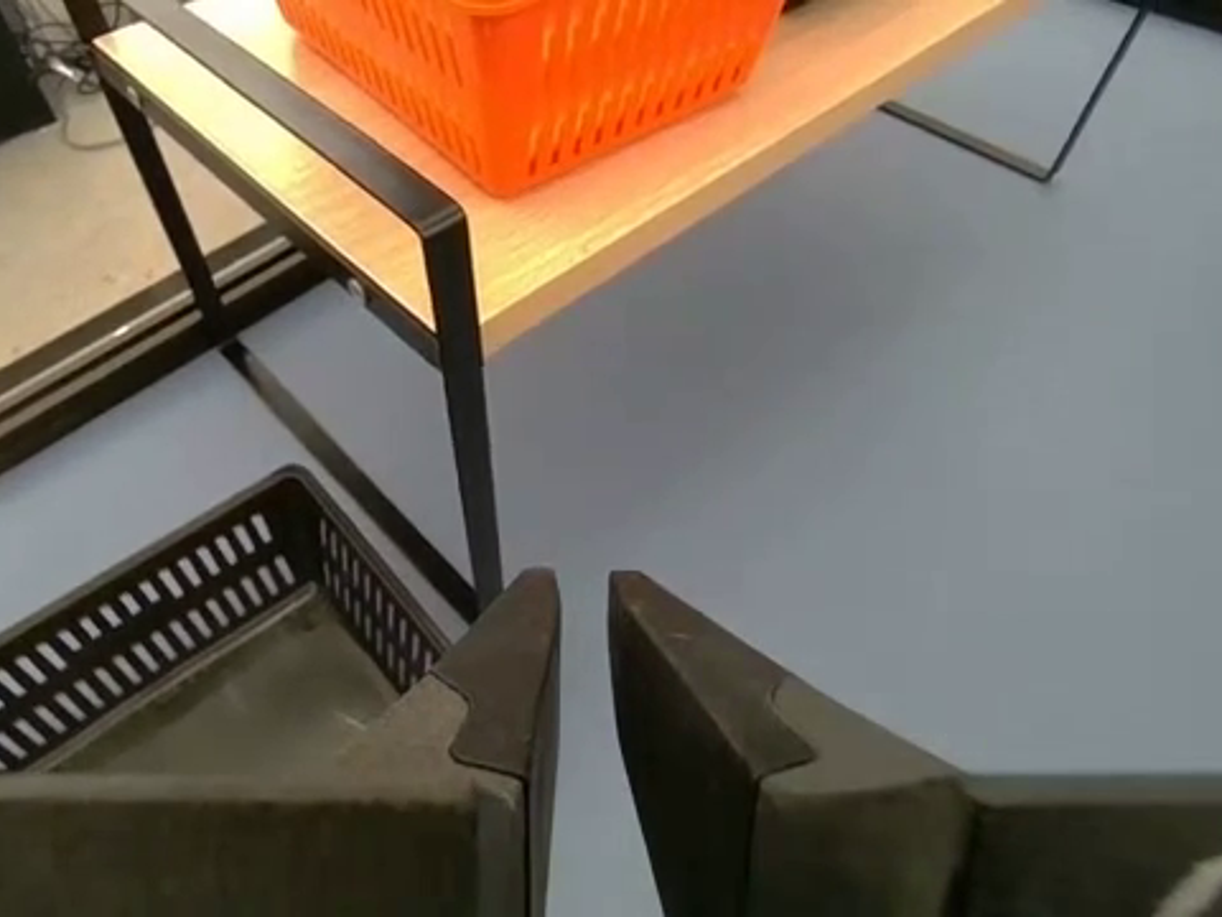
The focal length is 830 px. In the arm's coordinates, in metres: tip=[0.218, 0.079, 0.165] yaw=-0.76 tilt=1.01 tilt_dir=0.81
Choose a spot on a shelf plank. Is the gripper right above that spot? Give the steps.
Shelf plank: at (558, 238)
Where the gripper would land: (542, 884)
Gap right in the picture ~ 0.004 m
Gap up in the picture ~ 0.119 m
Picture right, in the arm's axes = (cos(yaw), sin(yaw)) = (cos(-0.76), sin(-0.76)) = (0.725, -0.689)
Picture up, in the arm's axes = (-sin(yaw), cos(yaw)) = (0.689, 0.725)
Move = gap right * picture right + gap up * picture up = 0.004 * (0.725, -0.689) + 0.119 * (0.689, 0.725) = (0.085, 0.084) m
Target = tip + move = (0.218, 0.079) + (0.085, 0.084) = (0.303, 0.163) m
Length of the move = sqrt(0.085**2 + 0.084**2) = 0.120 m
Lined up (within 0.02 m)? 0.120 >= 0.02, so no
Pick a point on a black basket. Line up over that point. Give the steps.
Black basket: at (271, 556)
Where the gripper would land: (542, 884)
Gap right in the picture ~ -0.094 m
Gap up in the picture ~ 0.102 m
Picture right, in the arm's axes = (cos(yaw), sin(yaw)) = (cos(-0.76), sin(-0.76)) = (0.725, -0.689)
Picture up, in the arm's axes = (-sin(yaw), cos(yaw)) = (0.689, 0.725)
Move = gap right * picture right + gap up * picture up = -0.094 * (0.725, -0.689) + 0.102 * (0.689, 0.725) = (0.002, 0.139) m
Target = tip + move = (0.218, 0.079) + (0.002, 0.139) = (0.220, 0.218) m
Length of the move = sqrt(0.002**2 + 0.139**2) = 0.139 m
Lined up already (within 0.02 m)? 0.139 >= 0.02, so no
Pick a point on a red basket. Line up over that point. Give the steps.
Red basket: at (530, 80)
Where the gripper would land: (542, 884)
Gap right in the picture ~ -0.004 m
Gap up in the picture ~ 0.132 m
Picture right, in the arm's axes = (cos(yaw), sin(yaw)) = (cos(-0.76), sin(-0.76)) = (0.725, -0.689)
Picture up, in the arm's axes = (-sin(yaw), cos(yaw)) = (0.689, 0.725)
Move = gap right * picture right + gap up * picture up = -0.004 * (0.725, -0.689) + 0.132 * (0.689, 0.725) = (0.088, 0.098) m
Target = tip + move = (0.218, 0.079) + (0.088, 0.098) = (0.306, 0.177) m
Length of the move = sqrt(0.088**2 + 0.098**2) = 0.132 m
Lined up already (within 0.02 m)? 0.132 >= 0.02, so no
